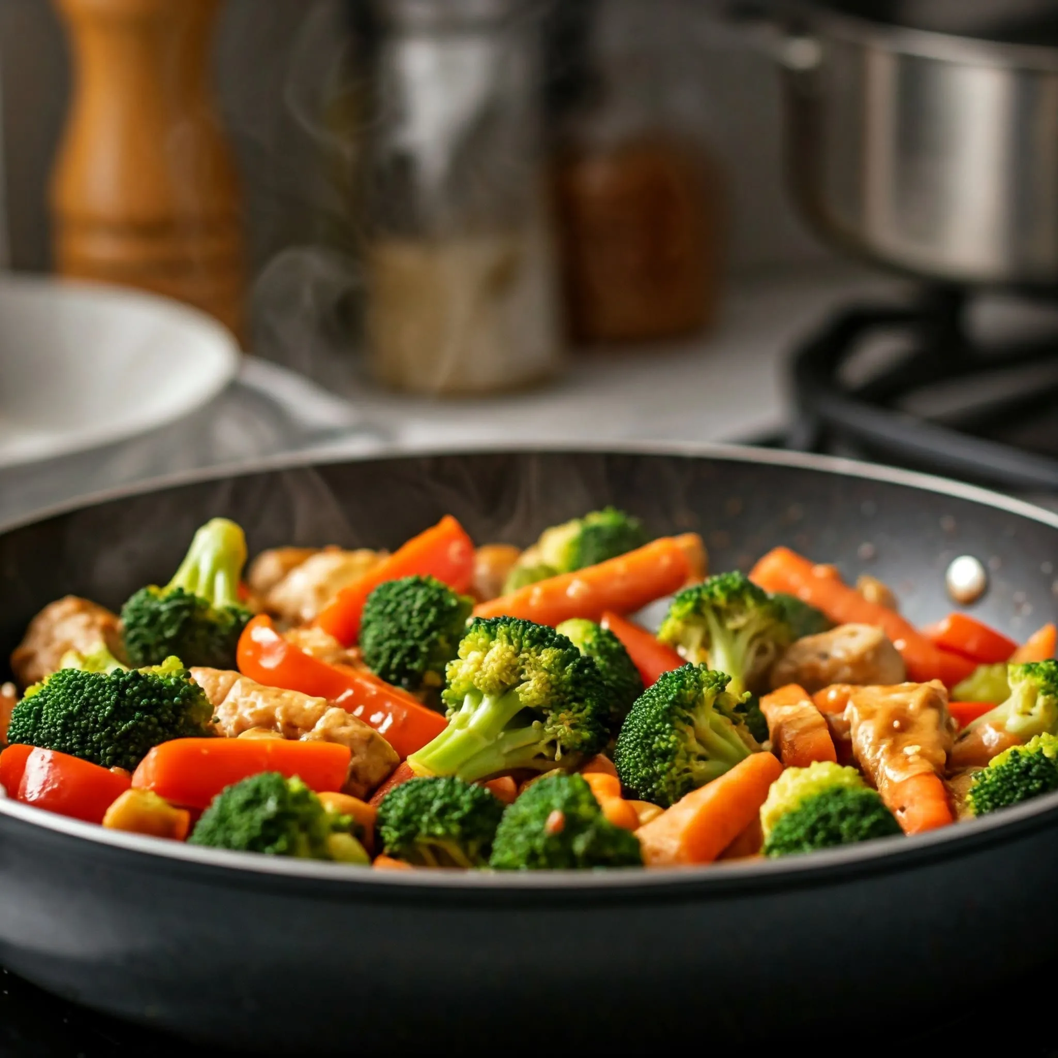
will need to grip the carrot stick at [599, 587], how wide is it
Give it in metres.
approximately 0.013 m

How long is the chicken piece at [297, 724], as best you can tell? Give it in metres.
approximately 0.053 m

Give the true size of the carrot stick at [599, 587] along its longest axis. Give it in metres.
approximately 0.061 m

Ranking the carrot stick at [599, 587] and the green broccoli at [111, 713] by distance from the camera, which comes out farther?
the carrot stick

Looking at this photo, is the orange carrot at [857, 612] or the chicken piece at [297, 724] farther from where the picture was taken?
the orange carrot

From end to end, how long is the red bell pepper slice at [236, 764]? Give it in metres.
approximately 0.050 m

